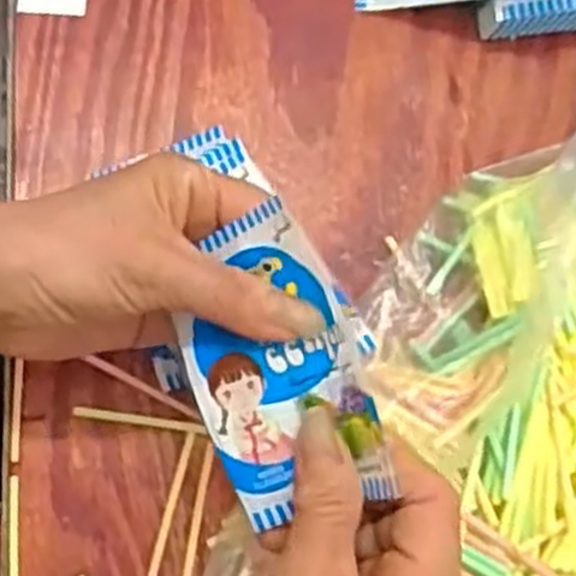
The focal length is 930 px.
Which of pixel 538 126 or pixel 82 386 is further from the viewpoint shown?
pixel 538 126

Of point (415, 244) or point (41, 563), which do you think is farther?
point (415, 244)

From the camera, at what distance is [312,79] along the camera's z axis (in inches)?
17.61

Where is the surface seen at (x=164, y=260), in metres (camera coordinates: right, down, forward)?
(-0.041, -0.009, 0.307)

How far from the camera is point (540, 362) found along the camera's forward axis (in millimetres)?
399

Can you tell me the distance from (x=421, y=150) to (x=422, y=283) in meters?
0.068

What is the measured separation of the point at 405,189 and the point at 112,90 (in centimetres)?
14.4

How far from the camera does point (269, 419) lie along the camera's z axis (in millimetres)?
324

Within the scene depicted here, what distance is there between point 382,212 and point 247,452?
0.155 meters

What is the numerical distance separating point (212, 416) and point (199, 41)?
20.0cm

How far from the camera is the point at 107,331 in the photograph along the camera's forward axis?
13.15 inches

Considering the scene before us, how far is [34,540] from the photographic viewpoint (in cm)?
38.0

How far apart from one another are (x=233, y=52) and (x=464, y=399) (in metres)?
0.191

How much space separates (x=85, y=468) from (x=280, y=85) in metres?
0.198

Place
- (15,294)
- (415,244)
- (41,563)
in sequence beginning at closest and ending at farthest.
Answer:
(15,294)
(41,563)
(415,244)

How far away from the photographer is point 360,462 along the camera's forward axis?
0.312m

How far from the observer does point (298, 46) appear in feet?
1.474

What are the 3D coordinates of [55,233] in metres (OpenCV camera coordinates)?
(-0.077, -0.018, 0.302)

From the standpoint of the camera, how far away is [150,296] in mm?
305

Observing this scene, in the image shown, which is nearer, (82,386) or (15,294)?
(15,294)

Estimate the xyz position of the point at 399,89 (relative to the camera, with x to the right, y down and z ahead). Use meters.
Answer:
(0.051, -0.094, 0.455)

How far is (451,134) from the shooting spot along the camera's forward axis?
1.478 ft

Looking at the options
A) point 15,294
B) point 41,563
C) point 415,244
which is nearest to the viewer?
point 15,294
